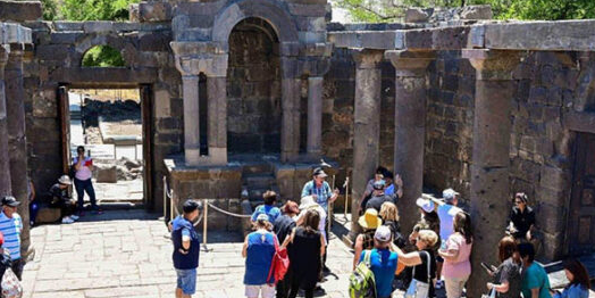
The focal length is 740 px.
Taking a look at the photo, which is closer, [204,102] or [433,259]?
[433,259]

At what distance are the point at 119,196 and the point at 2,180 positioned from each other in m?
6.72

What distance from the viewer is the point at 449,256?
8.61m

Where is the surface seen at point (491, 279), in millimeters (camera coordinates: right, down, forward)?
(2347, 1576, 9030)

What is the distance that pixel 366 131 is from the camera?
12.7m

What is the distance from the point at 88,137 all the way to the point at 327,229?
629 inches

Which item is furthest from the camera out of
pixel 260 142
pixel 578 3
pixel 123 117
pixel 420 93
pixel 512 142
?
pixel 123 117

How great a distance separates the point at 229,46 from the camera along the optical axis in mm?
15434

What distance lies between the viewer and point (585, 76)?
11.5 meters

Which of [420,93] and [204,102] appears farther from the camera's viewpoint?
[204,102]

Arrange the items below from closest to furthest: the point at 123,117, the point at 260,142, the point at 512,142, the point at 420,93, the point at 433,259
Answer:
the point at 433,259 < the point at 420,93 < the point at 512,142 < the point at 260,142 < the point at 123,117

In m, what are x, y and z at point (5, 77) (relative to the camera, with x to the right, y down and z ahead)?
(-4.65, -1.13, 11.65)

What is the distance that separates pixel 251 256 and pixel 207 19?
6149 millimetres

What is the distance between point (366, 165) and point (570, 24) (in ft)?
20.0

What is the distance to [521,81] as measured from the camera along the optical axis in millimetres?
13029

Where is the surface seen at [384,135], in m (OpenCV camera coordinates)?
(1.96, -0.29, 16.70)

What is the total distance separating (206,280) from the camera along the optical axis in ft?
36.7

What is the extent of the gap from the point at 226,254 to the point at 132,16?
6148 mm

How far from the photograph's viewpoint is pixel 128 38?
48.3ft

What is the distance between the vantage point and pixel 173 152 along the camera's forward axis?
15.2 m

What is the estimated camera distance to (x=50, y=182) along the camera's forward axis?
15083mm

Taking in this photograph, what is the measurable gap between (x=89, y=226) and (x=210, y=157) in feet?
8.98
